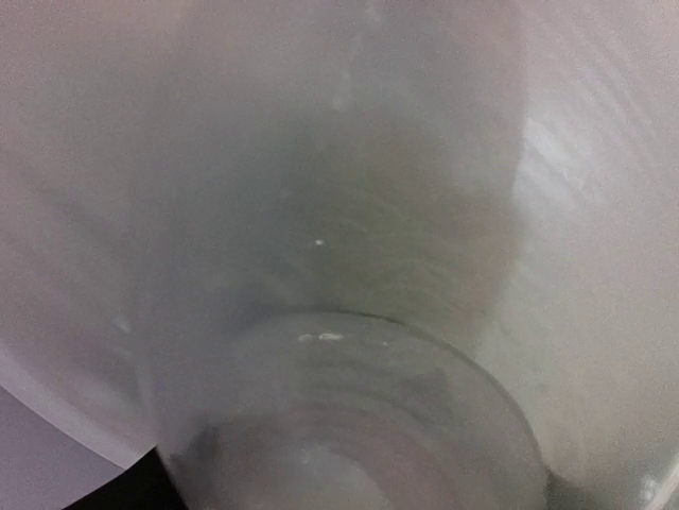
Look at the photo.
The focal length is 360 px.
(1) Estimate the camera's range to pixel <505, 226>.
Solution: roughly 6.5 cm
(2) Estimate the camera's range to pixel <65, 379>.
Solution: roughly 15.3 cm
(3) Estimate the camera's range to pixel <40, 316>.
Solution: roughly 11.7 cm
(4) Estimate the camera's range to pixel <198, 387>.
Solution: roughly 11.5 cm
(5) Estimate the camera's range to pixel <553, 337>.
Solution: roughly 8.0 cm
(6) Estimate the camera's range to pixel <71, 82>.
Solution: roughly 5.8 cm
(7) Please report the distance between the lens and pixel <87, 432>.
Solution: roughly 21.2 cm
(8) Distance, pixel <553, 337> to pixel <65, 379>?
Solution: roughly 22.5 cm
